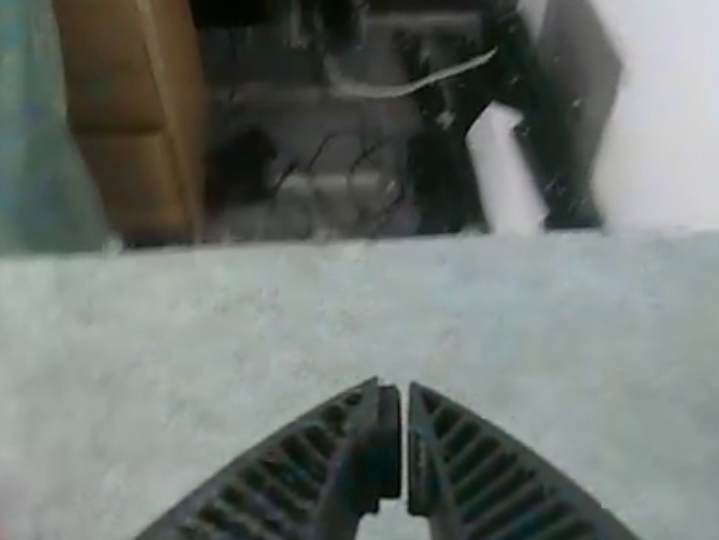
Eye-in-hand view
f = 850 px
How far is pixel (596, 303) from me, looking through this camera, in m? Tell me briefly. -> Pixel (596, 303) lies at roughly 0.38 m from the camera.
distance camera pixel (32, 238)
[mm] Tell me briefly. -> The camera is separated from pixel (32, 238) by 1038 mm.
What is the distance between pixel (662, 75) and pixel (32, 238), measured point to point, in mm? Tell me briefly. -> The actual distance between pixel (662, 75) and pixel (32, 238) is close to 756 mm.
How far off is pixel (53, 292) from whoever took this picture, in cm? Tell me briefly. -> From where the picture was taken, pixel (53, 292) is about 39 cm away.
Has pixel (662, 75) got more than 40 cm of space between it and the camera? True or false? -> True.
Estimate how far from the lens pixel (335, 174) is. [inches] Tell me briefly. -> Along the camera's viewing axis, pixel (335, 174) is 57 in out.
